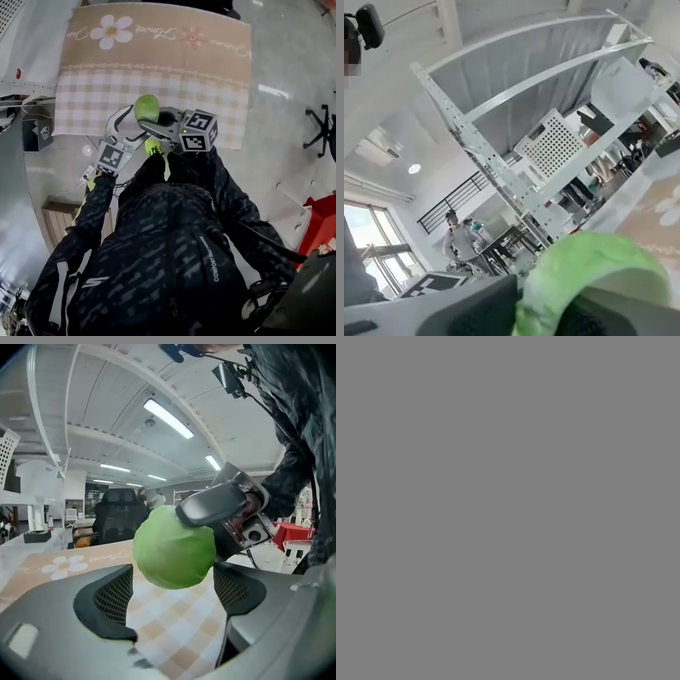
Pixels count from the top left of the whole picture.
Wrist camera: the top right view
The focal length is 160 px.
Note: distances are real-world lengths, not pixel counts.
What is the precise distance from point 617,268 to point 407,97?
1970mm

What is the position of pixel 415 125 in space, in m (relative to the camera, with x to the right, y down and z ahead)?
(-2.855, -1.328, 4.596)

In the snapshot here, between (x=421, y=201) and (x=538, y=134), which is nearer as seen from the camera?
(x=538, y=134)

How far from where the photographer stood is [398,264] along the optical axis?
3.881m

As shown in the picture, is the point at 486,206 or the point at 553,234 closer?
the point at 553,234

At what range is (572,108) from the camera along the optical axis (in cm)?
139.3

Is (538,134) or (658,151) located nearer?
(538,134)

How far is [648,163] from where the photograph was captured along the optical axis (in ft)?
3.512

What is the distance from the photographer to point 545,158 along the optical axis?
2.171 feet

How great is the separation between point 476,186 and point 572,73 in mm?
6319

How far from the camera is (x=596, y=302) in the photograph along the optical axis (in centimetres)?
5.5

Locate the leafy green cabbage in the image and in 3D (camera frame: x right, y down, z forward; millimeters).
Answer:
(586,270), at (39, 53, 69)

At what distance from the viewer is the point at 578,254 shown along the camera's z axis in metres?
0.078

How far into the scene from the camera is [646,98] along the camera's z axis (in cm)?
65.7

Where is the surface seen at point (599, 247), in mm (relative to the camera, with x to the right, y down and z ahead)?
(50, 45, 78)

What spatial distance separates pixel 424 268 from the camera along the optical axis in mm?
4618

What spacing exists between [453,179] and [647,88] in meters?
6.715

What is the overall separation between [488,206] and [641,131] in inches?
240.14
